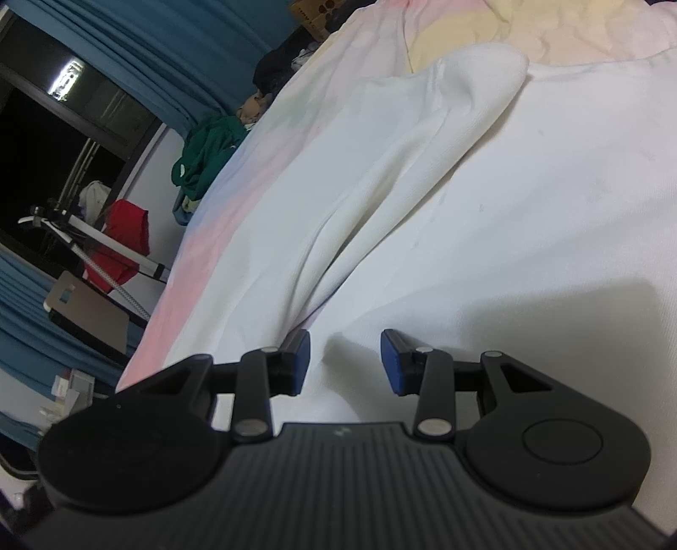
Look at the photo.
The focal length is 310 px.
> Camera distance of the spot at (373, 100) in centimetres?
Around 31.5 centimetres.
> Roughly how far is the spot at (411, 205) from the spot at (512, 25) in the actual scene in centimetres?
Around 27.6 centimetres.
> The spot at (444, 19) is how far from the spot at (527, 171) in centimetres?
Around 33.7 centimetres.
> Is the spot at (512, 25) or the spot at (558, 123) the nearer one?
The spot at (558, 123).
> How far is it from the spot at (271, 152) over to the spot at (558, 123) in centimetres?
Around 38.1 centimetres.
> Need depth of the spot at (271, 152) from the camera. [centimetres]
Around 43.5 centimetres.
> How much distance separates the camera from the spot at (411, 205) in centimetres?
Around 19.7 centimetres.
